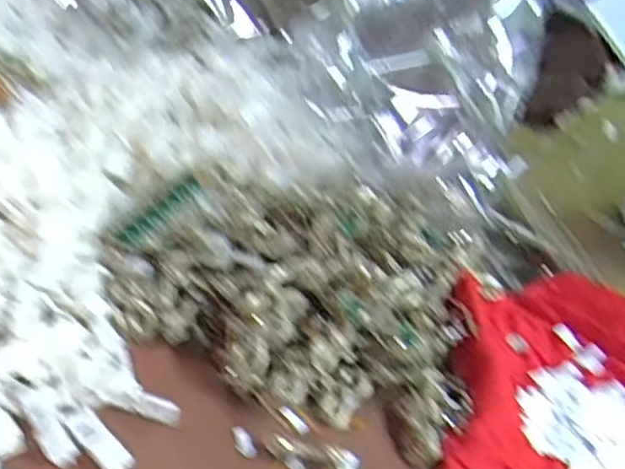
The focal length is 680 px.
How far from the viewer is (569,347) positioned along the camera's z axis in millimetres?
536

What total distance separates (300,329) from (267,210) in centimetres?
12.2

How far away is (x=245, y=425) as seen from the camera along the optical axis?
0.452 meters

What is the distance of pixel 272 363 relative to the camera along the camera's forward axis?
1.534 ft

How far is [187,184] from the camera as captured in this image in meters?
0.520

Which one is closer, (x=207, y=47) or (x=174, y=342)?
(x=174, y=342)

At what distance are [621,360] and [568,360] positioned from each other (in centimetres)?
3.4

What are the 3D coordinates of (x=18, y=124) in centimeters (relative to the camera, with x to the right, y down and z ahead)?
(-24.0, -9.0, 53.3)

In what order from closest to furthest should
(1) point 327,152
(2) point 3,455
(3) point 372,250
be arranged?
(2) point 3,455 < (3) point 372,250 < (1) point 327,152

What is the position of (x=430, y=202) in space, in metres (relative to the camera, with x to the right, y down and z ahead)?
(0.099, -0.026, 0.616)

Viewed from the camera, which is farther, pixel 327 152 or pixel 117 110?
pixel 327 152

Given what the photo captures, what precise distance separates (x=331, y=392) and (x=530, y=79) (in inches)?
12.10

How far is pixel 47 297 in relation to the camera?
0.475 metres

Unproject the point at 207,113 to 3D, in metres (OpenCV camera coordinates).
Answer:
(-0.098, -0.110, 0.625)

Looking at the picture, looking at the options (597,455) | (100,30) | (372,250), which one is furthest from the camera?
(100,30)

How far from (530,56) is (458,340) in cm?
23.5

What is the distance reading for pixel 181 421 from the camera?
447 mm

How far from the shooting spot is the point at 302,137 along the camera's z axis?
0.639 metres

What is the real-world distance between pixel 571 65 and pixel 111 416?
1.924ft

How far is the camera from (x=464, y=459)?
45.4 cm

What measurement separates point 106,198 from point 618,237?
41.3cm

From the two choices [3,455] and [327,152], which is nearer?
[3,455]

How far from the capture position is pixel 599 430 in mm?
486
